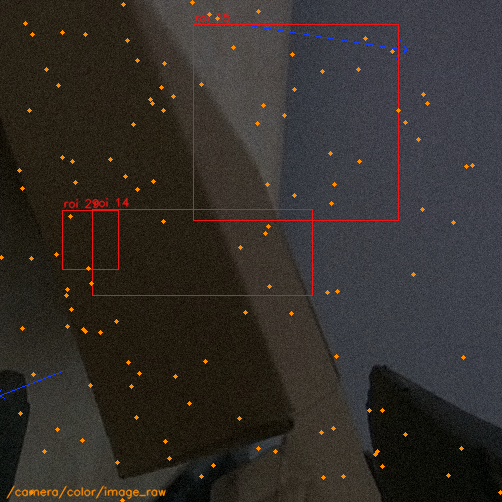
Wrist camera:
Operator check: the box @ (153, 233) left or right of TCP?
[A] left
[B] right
A
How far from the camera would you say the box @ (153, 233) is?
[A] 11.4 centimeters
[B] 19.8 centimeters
B
